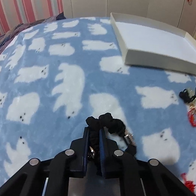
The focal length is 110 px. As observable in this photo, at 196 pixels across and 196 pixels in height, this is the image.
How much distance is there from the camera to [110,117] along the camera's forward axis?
0.119 metres

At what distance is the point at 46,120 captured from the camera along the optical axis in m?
0.135

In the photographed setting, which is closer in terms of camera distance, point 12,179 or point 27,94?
point 12,179

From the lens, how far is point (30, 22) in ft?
4.073

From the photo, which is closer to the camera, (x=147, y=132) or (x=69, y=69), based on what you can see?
(x=147, y=132)

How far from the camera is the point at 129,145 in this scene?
112 millimetres

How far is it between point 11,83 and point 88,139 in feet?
0.597

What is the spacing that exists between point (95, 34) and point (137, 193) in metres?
0.303

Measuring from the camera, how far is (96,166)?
10.5 centimetres

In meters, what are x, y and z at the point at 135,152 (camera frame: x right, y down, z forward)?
(0.039, 0.056, 0.106)

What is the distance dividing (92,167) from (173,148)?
10.8cm

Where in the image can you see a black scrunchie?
(108, 123)

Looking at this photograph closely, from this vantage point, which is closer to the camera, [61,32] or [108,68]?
[108,68]

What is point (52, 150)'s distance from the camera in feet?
0.377

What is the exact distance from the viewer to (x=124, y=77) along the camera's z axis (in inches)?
7.10

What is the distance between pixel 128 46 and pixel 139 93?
12.8 centimetres

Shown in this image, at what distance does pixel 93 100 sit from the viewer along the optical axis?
0.505 ft

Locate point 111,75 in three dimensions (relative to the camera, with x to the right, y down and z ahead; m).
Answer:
(0.022, -0.036, 0.181)
